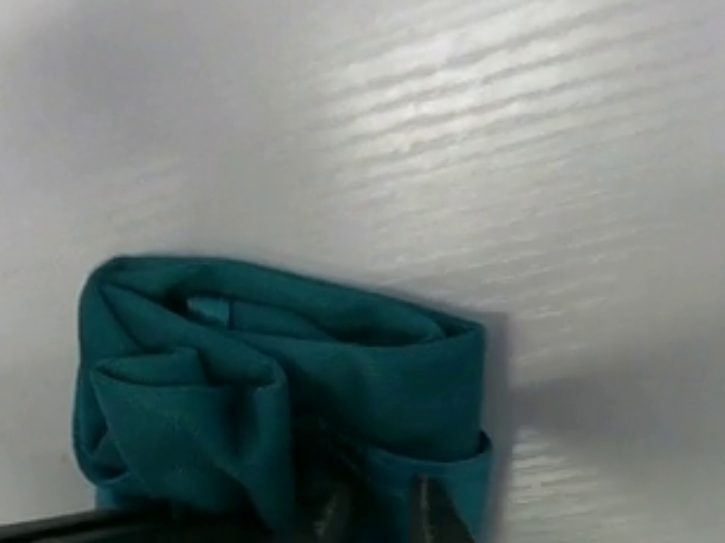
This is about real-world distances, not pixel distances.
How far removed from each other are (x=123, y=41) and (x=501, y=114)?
6.9cm

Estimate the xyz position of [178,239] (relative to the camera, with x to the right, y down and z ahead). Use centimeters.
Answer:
(-3.4, -0.5, 17.7)

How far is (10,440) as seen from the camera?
8.19 inches

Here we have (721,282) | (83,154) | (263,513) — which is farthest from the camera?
(83,154)

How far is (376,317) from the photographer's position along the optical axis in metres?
0.160

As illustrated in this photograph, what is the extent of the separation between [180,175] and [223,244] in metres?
0.014

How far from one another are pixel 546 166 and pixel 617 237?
0.051 feet

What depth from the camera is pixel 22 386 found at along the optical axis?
20.2 cm

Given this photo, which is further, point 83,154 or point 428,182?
point 83,154

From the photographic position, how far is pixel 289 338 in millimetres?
161

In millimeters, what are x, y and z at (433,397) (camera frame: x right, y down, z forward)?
(12, 21, 153)

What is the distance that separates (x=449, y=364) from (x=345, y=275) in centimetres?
2.6

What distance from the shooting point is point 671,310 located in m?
0.143

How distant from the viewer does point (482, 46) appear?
14.6cm

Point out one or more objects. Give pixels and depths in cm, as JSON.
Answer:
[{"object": "napkin", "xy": [256, 390], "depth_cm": 16.0}]

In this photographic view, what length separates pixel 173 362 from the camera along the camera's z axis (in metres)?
0.164

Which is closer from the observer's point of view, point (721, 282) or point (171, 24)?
point (721, 282)

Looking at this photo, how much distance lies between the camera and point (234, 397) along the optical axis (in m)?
0.161
